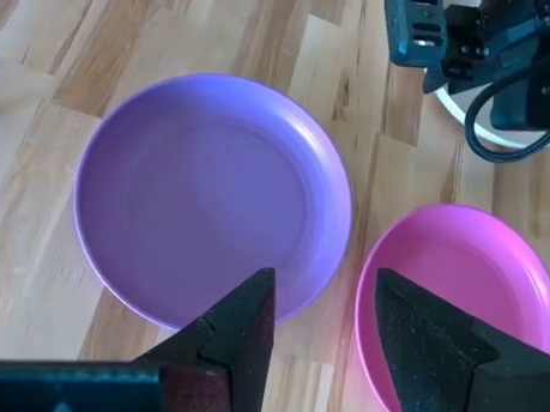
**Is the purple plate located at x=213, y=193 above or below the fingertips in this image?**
above

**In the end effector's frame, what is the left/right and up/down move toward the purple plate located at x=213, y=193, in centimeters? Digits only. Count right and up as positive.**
[-7.4, -3.0]

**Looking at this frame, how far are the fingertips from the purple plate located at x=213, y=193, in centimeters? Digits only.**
21.1

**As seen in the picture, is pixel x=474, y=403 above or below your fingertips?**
below

